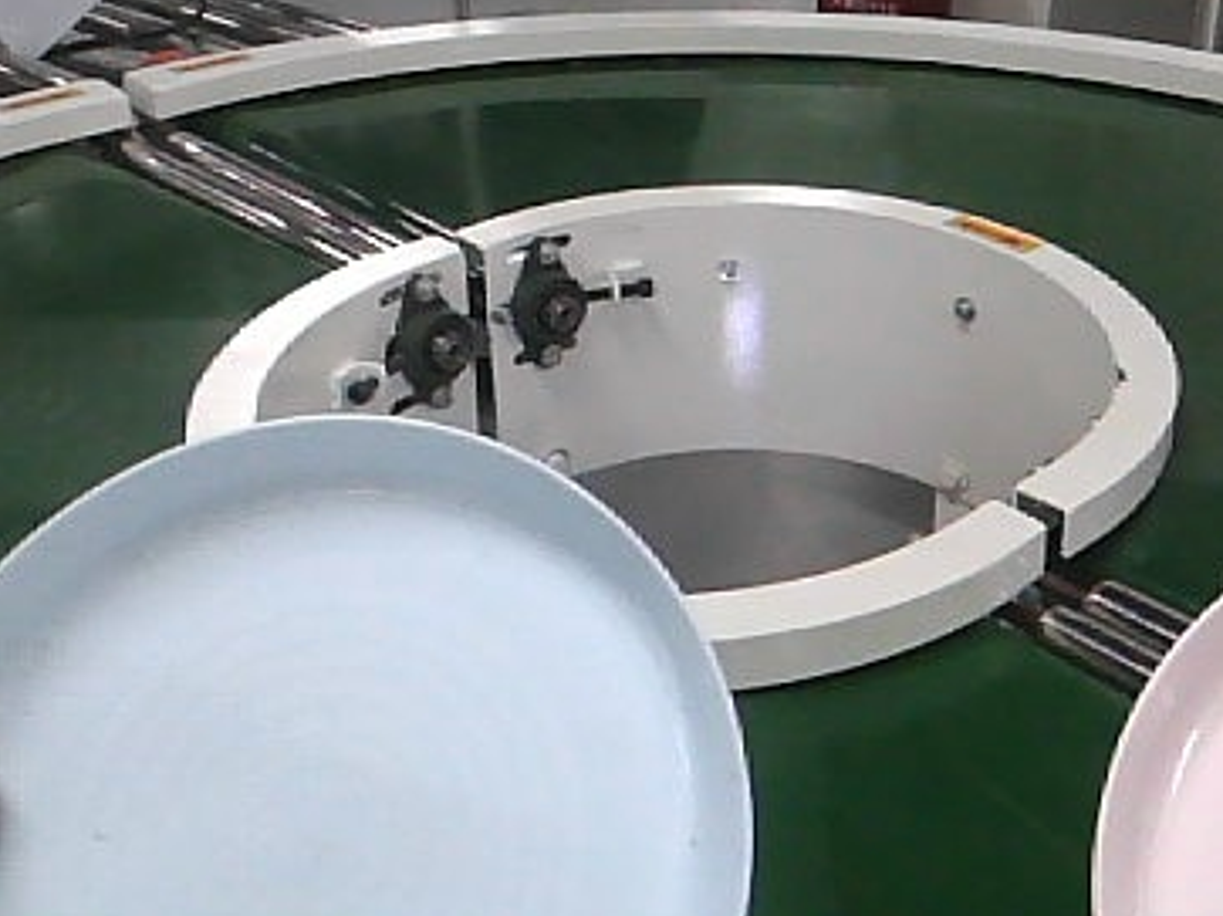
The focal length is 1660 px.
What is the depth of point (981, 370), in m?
1.29
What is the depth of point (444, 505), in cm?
39.1
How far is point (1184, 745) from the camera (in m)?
0.39
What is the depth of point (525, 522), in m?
0.39
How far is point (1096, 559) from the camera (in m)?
0.95
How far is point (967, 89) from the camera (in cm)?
179.5
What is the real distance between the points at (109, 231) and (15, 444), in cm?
36.9
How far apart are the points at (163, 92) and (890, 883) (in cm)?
120.7
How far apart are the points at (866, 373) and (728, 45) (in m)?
0.59
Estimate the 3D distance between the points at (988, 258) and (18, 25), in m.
1.32
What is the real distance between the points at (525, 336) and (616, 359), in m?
0.10
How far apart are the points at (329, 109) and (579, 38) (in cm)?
27.9
